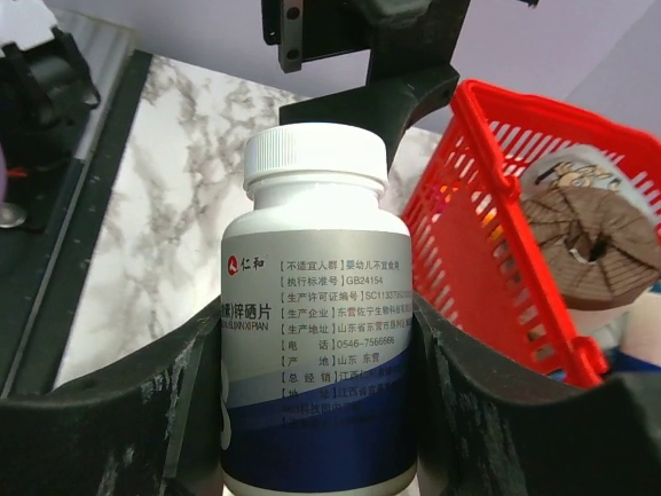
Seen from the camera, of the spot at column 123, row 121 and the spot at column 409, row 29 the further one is the spot at column 123, row 121.
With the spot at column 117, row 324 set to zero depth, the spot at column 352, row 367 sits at -336 millimeters.
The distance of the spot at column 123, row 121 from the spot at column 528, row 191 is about 521 millimeters.
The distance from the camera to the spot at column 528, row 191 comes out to 546 millimeters.
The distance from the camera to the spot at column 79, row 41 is 625 millimeters.
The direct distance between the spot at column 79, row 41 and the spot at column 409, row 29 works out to 596 millimeters.
